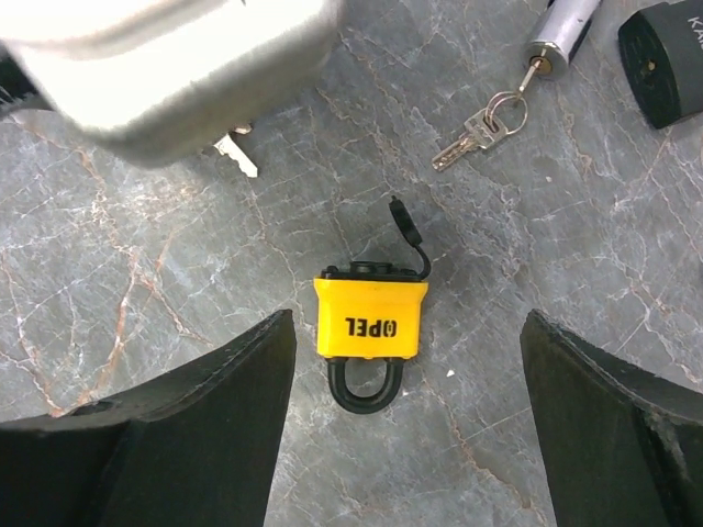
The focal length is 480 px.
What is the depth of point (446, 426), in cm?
23.0
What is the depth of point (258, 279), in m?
0.224
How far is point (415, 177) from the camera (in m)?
0.235
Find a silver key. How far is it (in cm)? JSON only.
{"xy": [482, 136], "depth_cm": 23.5}
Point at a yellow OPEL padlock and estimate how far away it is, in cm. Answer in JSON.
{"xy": [369, 293], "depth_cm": 20.1}
